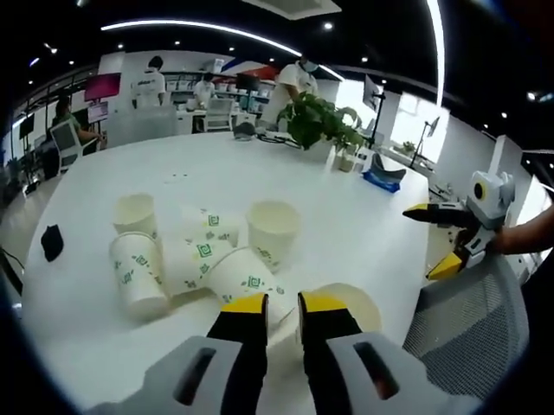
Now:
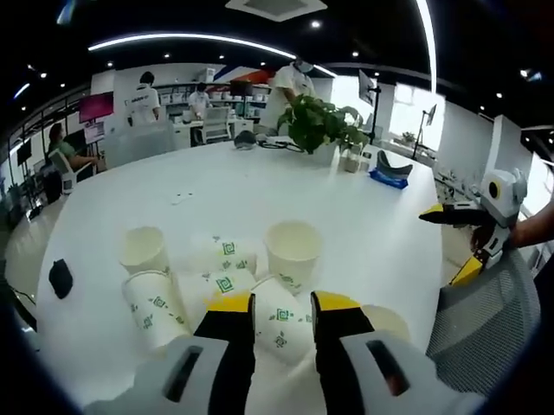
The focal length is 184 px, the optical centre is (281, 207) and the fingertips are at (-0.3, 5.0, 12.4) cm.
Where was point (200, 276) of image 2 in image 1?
[183, 240]
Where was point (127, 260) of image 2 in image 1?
[117, 221]
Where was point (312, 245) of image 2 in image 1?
[291, 223]
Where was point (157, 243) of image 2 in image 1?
[148, 208]
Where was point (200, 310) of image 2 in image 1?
[178, 270]
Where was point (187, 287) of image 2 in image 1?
[169, 250]
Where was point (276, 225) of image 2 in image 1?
[259, 202]
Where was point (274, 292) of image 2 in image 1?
[249, 262]
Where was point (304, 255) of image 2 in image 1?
[282, 228]
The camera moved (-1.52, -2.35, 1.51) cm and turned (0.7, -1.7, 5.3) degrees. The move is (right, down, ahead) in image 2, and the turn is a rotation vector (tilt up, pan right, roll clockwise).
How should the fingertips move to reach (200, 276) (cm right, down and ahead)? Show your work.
Same point in image 1: (183, 240)
Lens distortion: too large to triangulate
Estimated depth ≈ 16.9 cm
Right of the camera ≈ -8.4 cm
Down from the camera ≈ 7.2 cm
Offset = (right, down, depth) - fingertips = (-8.4, 7.2, 16.9) - (-0.3, 5.0, 12.4) = (-8.1, 2.2, 4.5) cm
Would closing now pinch that exact spot? no
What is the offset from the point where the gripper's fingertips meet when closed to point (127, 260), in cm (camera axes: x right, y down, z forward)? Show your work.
Same point in image 1: (117, 221)
Lens distortion: too large to triangulate
Estimated depth ≈ 14.5 cm
Right of the camera ≈ -17.2 cm
Down from the camera ≈ 6.0 cm
Offset = (right, down, depth) - fingertips = (-17.2, 6.0, 14.5) - (-0.3, 5.0, 12.4) = (-16.9, 1.0, 2.1) cm
Would closing now pinch that exact spot? no
